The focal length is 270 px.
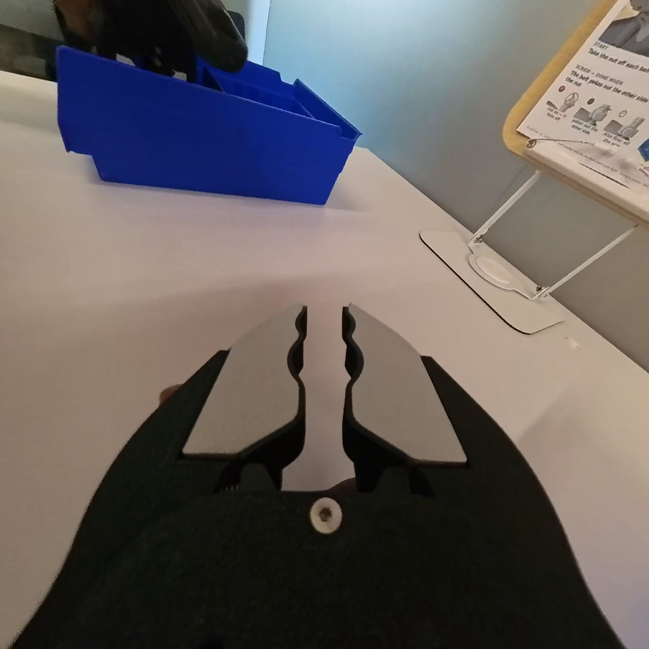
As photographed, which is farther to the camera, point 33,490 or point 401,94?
point 401,94

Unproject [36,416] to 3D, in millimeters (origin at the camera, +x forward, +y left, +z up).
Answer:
(135, 142, -45)

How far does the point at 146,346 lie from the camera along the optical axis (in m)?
0.176

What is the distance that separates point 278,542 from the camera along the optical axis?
0.148 feet

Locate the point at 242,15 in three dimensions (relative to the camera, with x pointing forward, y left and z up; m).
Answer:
(0.928, 0.280, 1.053)

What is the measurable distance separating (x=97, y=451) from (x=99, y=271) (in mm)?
133

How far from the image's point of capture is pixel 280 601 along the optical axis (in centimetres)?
3.9

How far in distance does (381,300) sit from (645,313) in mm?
408

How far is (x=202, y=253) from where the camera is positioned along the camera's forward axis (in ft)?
0.820

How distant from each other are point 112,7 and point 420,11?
62.0cm

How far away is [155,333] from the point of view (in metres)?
0.184

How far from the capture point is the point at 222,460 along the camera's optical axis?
2.42 inches

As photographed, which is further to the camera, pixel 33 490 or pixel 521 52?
pixel 521 52

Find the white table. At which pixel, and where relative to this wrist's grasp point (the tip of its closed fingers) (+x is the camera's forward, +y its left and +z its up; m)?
(175, 263), offset (0.087, 0.125, 0.041)

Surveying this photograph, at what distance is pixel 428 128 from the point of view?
0.582m

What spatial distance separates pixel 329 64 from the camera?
76.2 centimetres

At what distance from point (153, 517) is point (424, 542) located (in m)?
0.049

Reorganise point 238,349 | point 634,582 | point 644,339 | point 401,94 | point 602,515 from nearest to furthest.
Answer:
point 238,349, point 634,582, point 602,515, point 644,339, point 401,94
